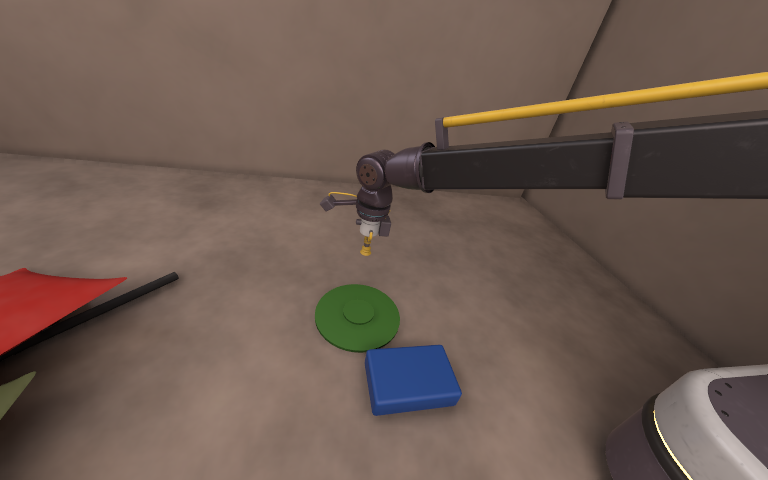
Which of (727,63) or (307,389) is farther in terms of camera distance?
(727,63)

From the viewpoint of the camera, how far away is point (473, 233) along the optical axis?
1.235 meters

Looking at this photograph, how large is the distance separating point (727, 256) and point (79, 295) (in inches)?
60.74

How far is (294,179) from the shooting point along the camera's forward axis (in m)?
1.381

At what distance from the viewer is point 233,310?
72.2 centimetres

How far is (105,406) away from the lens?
51.4 centimetres

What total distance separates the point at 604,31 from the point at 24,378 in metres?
1.939

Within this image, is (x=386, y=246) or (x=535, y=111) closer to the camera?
(x=535, y=111)

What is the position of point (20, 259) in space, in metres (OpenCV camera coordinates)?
(-0.912, 0.049, 0.744)

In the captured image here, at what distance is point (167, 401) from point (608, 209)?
1.488m

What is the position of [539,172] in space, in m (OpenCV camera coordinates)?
(0.203, -0.088, 0.386)

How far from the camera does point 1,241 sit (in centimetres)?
78.2

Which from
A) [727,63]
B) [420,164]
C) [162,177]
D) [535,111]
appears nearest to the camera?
[535,111]

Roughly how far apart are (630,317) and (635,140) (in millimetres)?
891

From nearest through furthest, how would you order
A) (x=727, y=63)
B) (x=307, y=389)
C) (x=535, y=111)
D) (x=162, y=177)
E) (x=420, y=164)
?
1. (x=535, y=111)
2. (x=420, y=164)
3. (x=307, y=389)
4. (x=727, y=63)
5. (x=162, y=177)

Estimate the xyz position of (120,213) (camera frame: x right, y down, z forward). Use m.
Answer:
(-0.855, -0.086, 0.961)

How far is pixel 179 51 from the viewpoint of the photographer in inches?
41.62

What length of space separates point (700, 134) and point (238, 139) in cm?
137.6

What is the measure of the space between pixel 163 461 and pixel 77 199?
977 mm

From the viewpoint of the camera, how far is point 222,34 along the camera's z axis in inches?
41.29

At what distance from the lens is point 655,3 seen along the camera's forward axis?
1038 mm

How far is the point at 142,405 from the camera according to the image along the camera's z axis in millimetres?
524

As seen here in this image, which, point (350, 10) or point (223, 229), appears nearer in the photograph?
point (223, 229)
